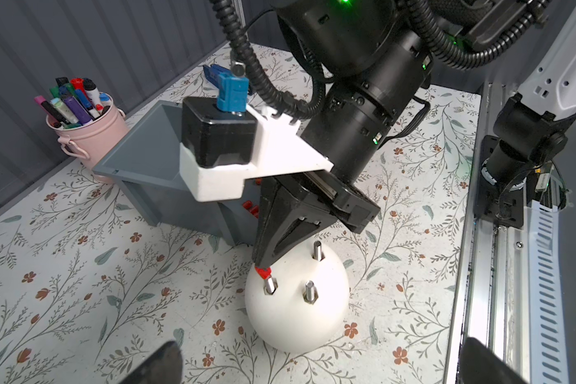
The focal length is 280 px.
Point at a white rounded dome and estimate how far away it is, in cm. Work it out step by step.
Position in the image: (297, 314)
Endpoints: (250, 323), (348, 277)
Span in pixels = √((348 − 250)² + (323 − 277)²) = 108 px
Actual span ≈ 11.1 cm
Depth = focal length × actual span ÷ span in pixels = 280 × 11.1 ÷ 108 = 28.8 cm
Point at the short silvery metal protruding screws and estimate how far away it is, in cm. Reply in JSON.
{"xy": [269, 284], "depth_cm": 26.4}
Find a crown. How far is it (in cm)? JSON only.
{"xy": [318, 249], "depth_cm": 28.3}
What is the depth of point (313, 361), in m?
0.334
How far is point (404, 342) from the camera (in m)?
0.345
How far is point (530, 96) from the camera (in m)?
0.384
